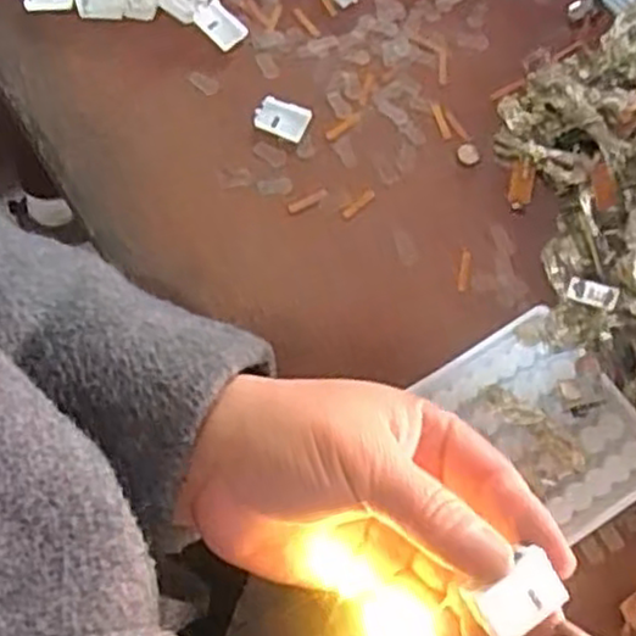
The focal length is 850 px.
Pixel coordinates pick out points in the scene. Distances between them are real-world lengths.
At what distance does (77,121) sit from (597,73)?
0.280 metres

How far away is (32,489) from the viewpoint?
0.245 m

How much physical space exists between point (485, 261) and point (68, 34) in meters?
0.261

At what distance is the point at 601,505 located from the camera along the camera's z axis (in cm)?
38.6

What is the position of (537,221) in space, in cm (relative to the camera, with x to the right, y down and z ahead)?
(11.1, -5.0, 45.0)

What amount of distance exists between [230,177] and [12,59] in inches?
5.65

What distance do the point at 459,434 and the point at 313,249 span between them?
160 millimetres

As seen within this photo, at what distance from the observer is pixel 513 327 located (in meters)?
0.413

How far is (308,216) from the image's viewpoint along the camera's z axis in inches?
17.30

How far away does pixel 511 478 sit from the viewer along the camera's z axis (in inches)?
11.31

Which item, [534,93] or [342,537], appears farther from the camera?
[534,93]

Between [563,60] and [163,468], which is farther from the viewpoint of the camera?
[563,60]

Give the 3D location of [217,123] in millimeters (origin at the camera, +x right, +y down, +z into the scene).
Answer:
(-55, -105, 454)

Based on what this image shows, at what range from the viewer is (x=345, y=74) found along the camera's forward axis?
47.7cm

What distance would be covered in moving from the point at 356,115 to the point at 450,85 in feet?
0.185

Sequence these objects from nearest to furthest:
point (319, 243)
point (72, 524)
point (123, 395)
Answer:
point (72, 524) < point (123, 395) < point (319, 243)

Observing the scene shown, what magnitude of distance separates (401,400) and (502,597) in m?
0.075

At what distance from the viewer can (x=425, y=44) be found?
0.495 m

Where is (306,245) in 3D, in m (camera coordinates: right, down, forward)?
(-0.007, -0.037, 0.434)

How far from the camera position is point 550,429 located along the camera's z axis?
386 mm

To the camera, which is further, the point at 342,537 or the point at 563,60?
the point at 563,60

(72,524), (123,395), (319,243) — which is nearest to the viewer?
(72,524)

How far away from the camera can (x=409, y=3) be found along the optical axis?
508 millimetres
